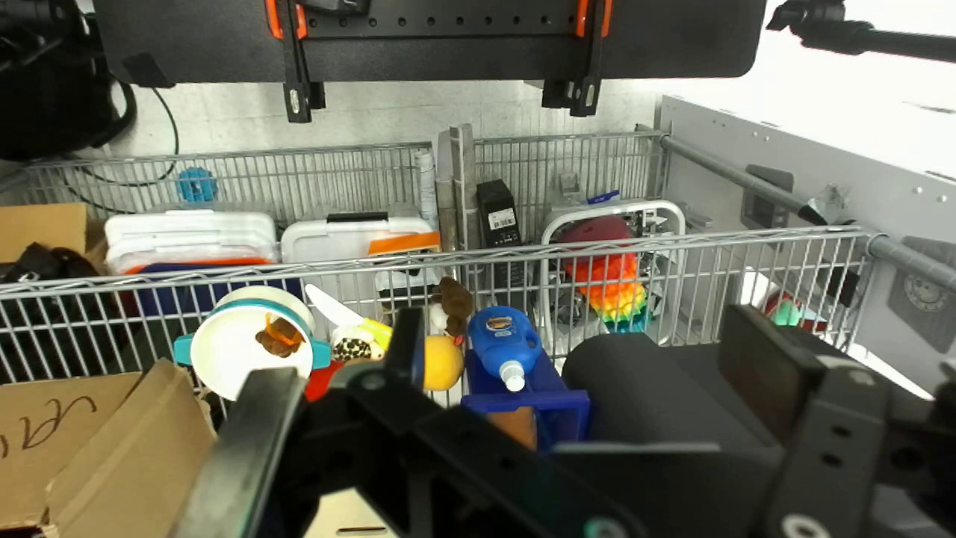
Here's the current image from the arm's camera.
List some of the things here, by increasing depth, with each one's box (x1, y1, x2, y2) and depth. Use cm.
cardboard box: [0, 360, 215, 538], 53.7 cm
blue plastic bin: [462, 350, 590, 451], 58.5 cm
blue plastic bottle: [468, 306, 542, 392], 59.6 cm
white and teal pot: [173, 285, 331, 401], 60.6 cm
brown plush toy: [255, 318, 303, 358], 61.2 cm
brown plush toy: [429, 276, 474, 344], 62.3 cm
cardboard box: [0, 203, 107, 274], 94.5 cm
metal wire basket: [0, 132, 873, 382], 117.6 cm

